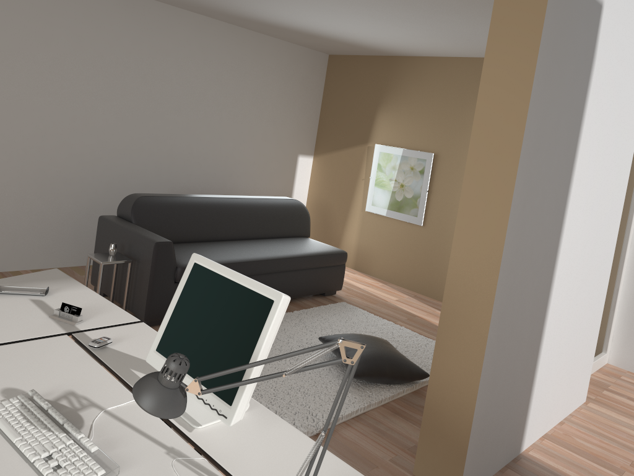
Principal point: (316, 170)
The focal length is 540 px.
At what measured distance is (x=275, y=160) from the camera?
6784 mm

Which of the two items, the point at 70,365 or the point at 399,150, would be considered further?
the point at 399,150

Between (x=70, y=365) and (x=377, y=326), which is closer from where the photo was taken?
(x=70, y=365)

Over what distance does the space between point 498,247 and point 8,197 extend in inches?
161

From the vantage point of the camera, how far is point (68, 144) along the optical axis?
16.2 ft

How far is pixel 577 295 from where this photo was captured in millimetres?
3339

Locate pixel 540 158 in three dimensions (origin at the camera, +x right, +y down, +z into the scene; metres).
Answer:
(1.06, -0.05, 2.59)

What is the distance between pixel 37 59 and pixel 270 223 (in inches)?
101

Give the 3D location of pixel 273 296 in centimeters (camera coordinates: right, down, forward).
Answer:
(-12, 37, 158)

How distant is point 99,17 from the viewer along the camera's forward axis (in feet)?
16.3

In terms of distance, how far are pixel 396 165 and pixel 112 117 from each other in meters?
3.11

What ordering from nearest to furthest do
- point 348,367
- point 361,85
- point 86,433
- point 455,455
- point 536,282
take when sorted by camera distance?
1. point 348,367
2. point 86,433
3. point 455,455
4. point 536,282
5. point 361,85

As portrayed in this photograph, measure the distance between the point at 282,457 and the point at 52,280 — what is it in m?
1.67

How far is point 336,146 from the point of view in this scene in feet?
23.0

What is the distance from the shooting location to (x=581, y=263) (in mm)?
3300

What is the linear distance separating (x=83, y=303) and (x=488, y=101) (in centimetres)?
205

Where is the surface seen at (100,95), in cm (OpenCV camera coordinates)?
(-202, -70, 508)

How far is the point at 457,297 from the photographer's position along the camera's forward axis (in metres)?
2.59

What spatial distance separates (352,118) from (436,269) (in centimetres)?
213

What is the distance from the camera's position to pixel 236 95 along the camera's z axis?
6.20 meters

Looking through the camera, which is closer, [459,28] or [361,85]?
[459,28]

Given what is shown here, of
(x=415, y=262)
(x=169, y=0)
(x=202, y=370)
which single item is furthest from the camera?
(x=415, y=262)

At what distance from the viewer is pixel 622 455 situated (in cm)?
319
